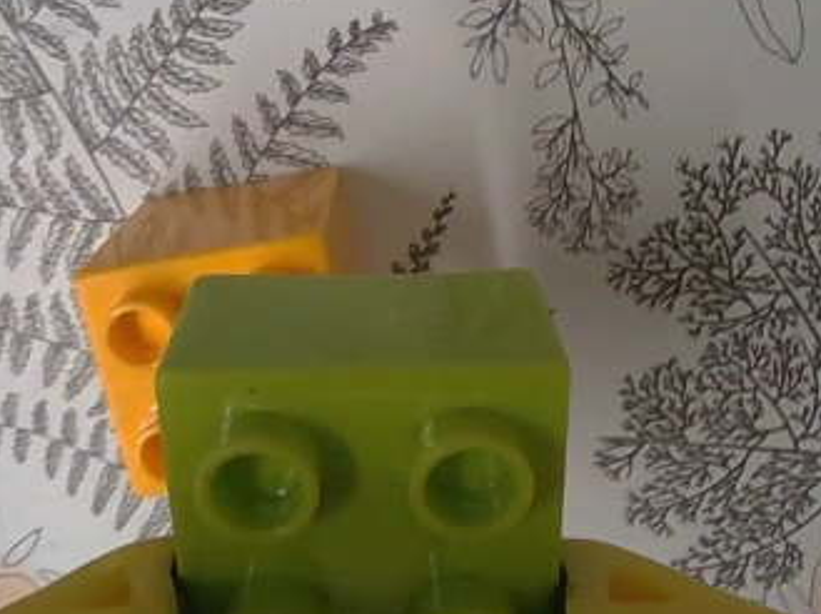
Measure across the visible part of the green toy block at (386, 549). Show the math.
Actual span ≈ 3.2 cm
Opposite edges: (175, 549), (560, 549)
Span in the image = 560 − 175 = 385 px
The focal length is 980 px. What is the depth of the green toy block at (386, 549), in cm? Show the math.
Distance from the camera = focal length × actual span / span in the image = 980 × 3.2 / 385 = 8.1 cm
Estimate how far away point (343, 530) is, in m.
0.079
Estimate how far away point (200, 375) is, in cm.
7.6
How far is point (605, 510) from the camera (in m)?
0.168
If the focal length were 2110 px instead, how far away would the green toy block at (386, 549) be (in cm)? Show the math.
Distance from the camera = focal length × actual span / span in the image = 2110 × 3.2 / 385 = 17.5 cm
